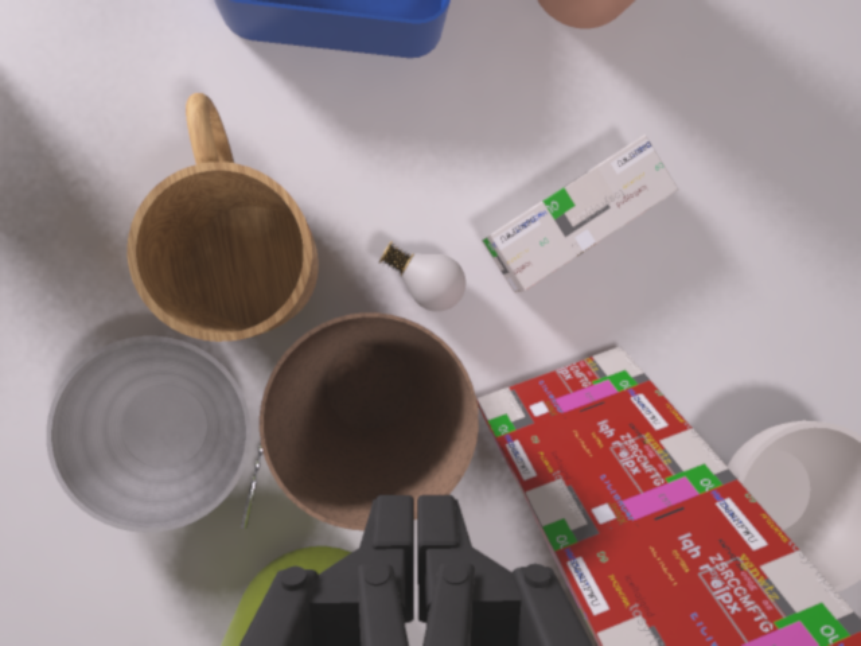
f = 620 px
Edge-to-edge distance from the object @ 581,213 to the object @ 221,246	87 millimeters
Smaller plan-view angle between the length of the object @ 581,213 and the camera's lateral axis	33°
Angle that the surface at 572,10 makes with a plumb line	5°
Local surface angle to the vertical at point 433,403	8°
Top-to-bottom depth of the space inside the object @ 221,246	68 millimeters
